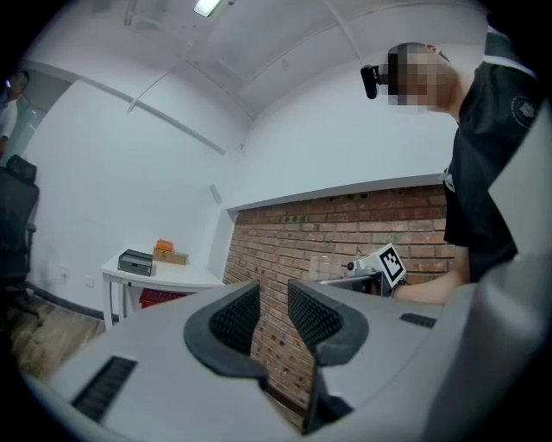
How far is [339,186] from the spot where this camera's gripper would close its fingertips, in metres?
0.61

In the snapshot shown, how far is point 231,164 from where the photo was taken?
138.9cm

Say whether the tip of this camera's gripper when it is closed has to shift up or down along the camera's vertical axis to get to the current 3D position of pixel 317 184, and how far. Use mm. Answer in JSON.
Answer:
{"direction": "up", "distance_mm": 248}

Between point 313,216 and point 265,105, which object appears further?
point 265,105

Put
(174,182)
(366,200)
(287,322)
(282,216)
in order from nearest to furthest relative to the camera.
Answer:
(366,200)
(287,322)
(282,216)
(174,182)

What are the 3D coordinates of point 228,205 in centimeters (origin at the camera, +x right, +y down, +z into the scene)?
(-47.8, -14.6, 126.9)

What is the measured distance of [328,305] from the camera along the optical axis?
7.0 centimetres

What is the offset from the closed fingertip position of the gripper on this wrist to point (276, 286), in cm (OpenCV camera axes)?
(-0.7, 37.7, 68.4)

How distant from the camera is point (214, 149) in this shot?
136.7cm

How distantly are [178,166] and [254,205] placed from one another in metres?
0.92

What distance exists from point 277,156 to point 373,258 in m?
1.00

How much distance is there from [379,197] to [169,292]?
1.53m

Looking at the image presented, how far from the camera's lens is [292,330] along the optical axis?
2.033 ft

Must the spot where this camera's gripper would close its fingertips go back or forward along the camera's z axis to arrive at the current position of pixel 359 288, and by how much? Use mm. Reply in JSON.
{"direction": "forward", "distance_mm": 48}

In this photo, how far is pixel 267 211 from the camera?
1.08 meters

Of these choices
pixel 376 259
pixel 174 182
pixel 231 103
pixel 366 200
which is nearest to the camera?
pixel 376 259

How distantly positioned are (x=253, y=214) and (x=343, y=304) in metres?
1.18

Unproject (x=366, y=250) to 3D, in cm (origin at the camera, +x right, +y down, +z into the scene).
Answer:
(41.7, 14.2, 52.7)

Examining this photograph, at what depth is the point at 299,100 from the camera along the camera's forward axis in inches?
43.24

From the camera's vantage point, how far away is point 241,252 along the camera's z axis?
115.1 centimetres

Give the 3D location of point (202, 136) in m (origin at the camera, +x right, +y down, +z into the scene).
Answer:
(-0.831, -0.939, 1.200)

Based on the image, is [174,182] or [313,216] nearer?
[313,216]

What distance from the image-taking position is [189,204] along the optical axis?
117.9cm

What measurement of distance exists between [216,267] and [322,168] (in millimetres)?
1270

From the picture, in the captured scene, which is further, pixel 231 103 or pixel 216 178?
pixel 231 103

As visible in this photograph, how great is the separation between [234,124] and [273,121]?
23.82 inches

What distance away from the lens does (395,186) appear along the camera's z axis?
0.46m
